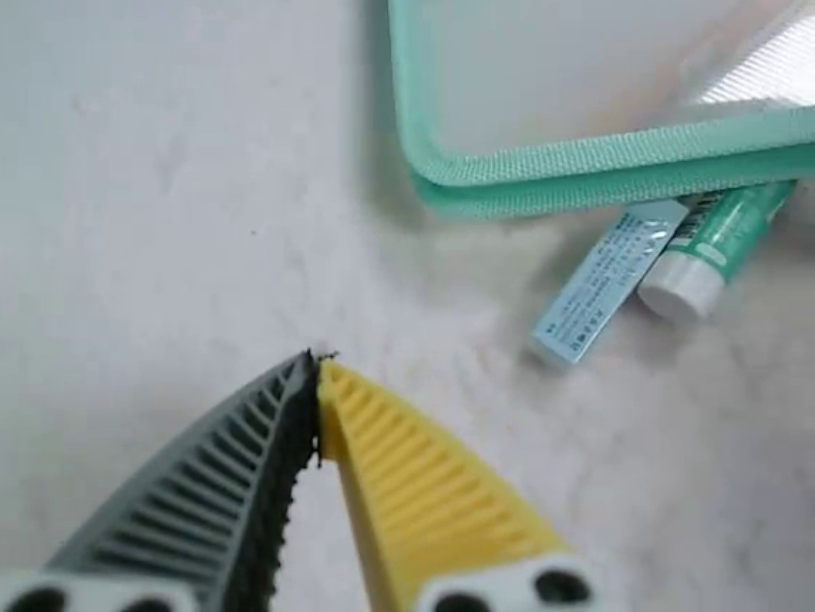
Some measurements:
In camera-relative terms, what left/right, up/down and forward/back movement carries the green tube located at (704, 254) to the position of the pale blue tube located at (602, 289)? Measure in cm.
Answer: Left: 2.6 cm, down: 1.0 cm, forward: 0.4 cm
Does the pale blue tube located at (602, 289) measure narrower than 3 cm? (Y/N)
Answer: Y
